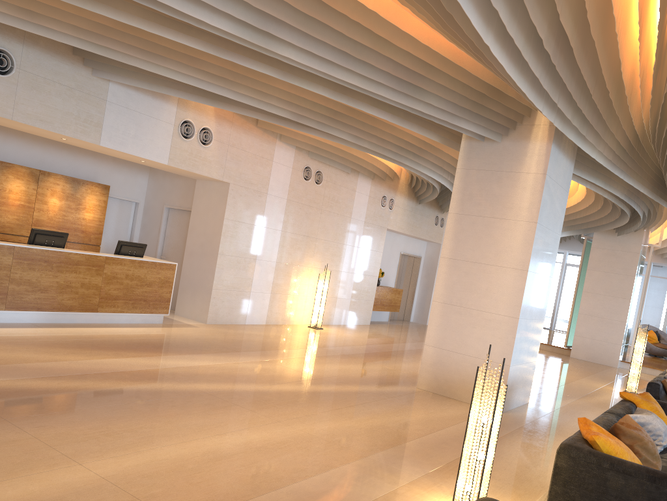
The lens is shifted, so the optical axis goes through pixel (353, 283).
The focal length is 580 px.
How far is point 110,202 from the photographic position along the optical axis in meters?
11.5

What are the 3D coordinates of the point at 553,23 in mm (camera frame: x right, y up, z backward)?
(1718, 2231, -4950)

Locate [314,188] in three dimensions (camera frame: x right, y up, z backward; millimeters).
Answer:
(-834, 2053, -12493)

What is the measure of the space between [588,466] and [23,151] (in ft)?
32.9

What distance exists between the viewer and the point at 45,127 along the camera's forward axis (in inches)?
300

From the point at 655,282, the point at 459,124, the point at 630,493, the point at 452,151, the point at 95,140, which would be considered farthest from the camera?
the point at 655,282

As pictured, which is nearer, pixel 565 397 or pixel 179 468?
pixel 179 468

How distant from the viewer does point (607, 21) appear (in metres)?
5.33

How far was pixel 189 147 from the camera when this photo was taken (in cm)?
957

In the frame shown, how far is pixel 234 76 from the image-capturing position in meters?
7.61

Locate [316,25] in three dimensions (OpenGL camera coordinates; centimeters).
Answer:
(-35, 248, -556)

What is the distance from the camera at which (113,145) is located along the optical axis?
8448 millimetres

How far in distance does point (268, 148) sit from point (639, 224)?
8450 millimetres

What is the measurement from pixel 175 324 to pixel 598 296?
1149 cm

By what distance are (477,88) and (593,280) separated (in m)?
10.8

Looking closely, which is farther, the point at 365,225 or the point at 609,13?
the point at 365,225

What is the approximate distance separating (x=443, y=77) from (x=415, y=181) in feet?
26.9

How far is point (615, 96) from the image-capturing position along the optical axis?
6497 millimetres

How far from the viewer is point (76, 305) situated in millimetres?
8392

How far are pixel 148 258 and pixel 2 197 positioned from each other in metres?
2.43

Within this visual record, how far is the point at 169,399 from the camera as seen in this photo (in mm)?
5540

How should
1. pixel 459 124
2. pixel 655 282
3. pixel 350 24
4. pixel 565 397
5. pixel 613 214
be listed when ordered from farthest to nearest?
pixel 655 282 > pixel 613 214 > pixel 565 397 > pixel 459 124 > pixel 350 24
